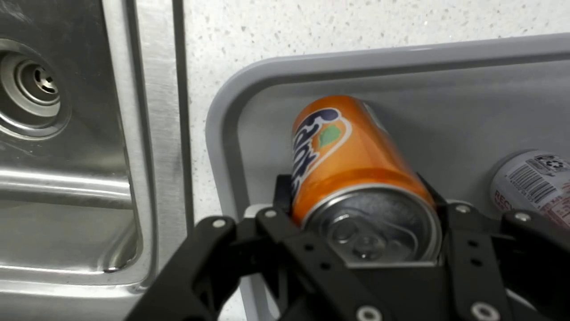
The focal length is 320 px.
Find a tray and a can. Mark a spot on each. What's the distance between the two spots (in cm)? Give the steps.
Tray: pixel (468, 98), depth: about 22.6 cm
Can: pixel (363, 202), depth: about 12.5 cm
Difference in the image plane: about 11.2 cm
Depth difference = 22.6 - 12.5 = 10.1 cm
Straight-line distance = sqrt(difference in the image plane^2 + depth difference^2) = sqrt(11.2^2 + 10.1^2) = 15.1 cm
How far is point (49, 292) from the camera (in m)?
0.326
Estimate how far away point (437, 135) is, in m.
0.240
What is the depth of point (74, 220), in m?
0.374
